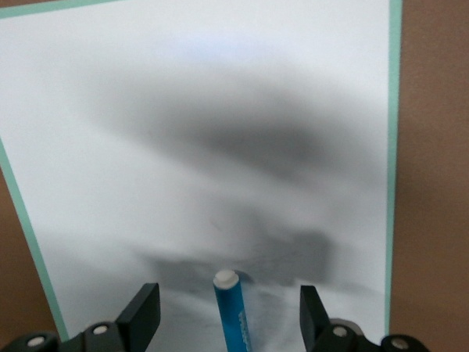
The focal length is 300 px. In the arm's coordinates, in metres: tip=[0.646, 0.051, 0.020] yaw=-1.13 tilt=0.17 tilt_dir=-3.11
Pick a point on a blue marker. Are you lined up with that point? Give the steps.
Blue marker: at (233, 324)
Going straight down, the gripper lands at: (234, 287)
Offset right in the image ≈ -0.001 m
Offset up in the image ≈ -0.024 m
Image right, in the arm's axes = (cos(yaw), sin(yaw)) = (cos(-1.13), sin(-1.13)) = (0.427, -0.904)
Image up, in the arm's axes = (-sin(yaw), cos(yaw)) = (0.904, 0.427)
Move = offset right × image right + offset up × image up = -0.001 × (0.427, -0.904) + (-0.024) × (0.904, 0.427) = (-0.022, -0.009) m
New position = tip + move = (0.646, 0.051) + (-0.022, -0.009) = (0.624, 0.042) m
Distance to move = √((-0.022)² + (-0.009)²) = 0.024 m
Lined up (within 0.02 m)? 0.024 ≥ 0.02, so no
